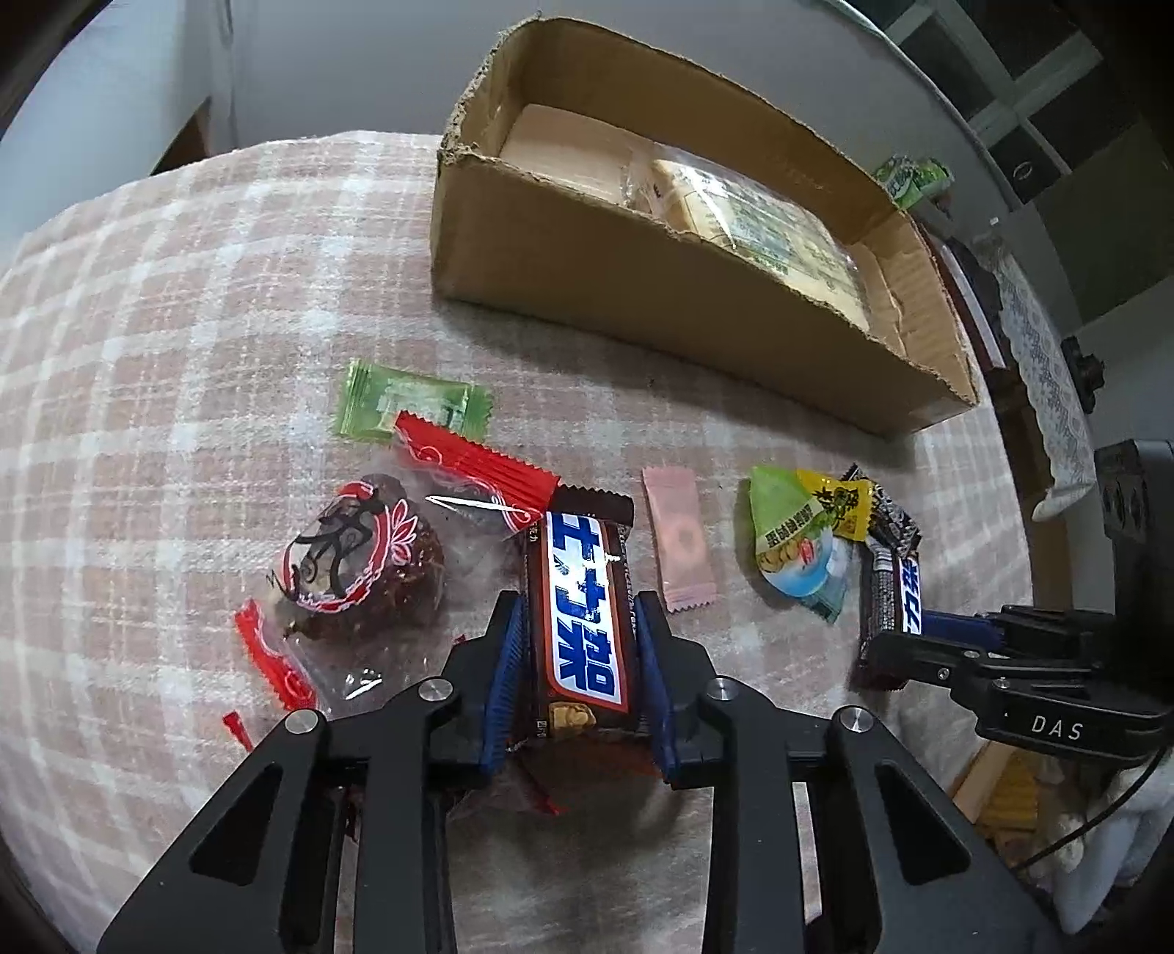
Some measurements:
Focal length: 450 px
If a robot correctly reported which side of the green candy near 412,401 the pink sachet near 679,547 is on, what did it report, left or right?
right
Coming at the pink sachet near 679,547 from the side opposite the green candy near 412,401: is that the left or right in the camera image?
right
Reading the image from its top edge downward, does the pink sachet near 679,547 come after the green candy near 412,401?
yes
